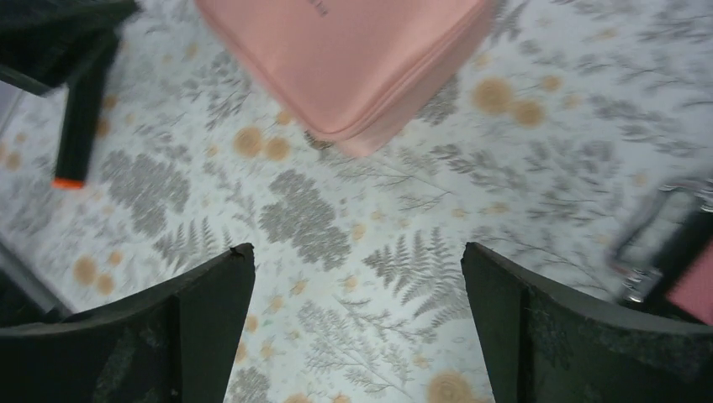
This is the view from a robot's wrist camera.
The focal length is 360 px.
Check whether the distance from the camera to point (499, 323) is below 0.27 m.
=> Yep
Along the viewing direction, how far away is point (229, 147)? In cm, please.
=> 45.8 cm
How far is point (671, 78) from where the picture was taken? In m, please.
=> 0.343 m
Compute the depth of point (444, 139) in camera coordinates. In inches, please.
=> 15.4 in
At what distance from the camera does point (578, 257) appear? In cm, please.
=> 35.2 cm
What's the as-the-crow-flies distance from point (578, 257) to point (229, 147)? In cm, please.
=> 41.3 cm
